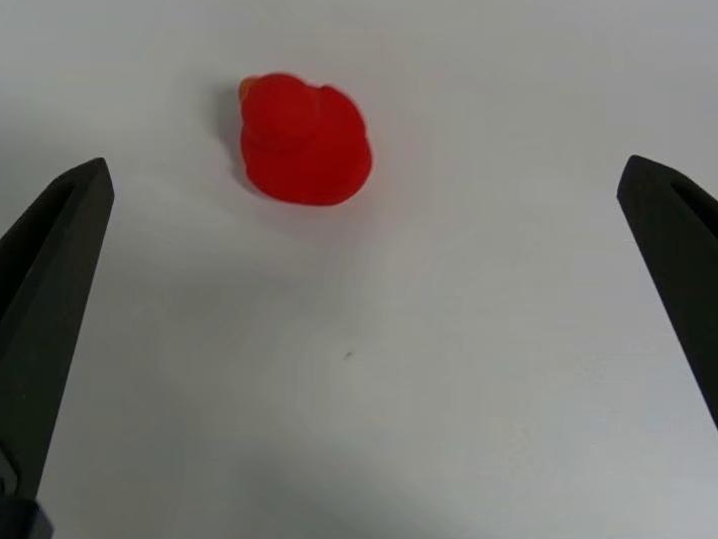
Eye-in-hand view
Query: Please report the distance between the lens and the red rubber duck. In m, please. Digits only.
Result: 0.22
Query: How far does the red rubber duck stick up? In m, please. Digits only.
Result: 0.04
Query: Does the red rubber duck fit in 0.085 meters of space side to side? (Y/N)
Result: Y
